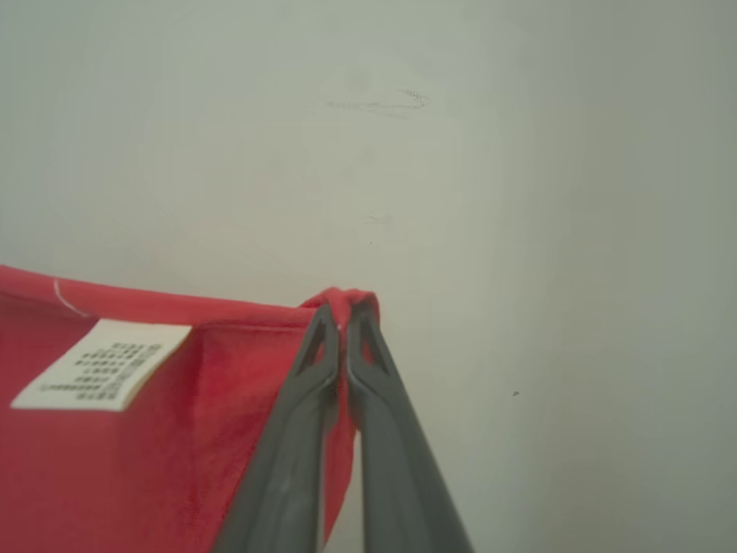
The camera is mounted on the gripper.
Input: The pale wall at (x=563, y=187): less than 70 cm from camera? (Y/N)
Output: Y
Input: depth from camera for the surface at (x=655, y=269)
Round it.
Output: Approx. 39 cm
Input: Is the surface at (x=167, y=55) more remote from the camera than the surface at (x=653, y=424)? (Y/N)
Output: N
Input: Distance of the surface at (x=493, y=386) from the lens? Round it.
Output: Approx. 43 cm
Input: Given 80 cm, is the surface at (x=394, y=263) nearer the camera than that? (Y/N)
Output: Y
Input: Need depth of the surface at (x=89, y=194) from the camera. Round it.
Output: Approx. 40 cm
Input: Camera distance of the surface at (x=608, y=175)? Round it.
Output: Approx. 35 cm
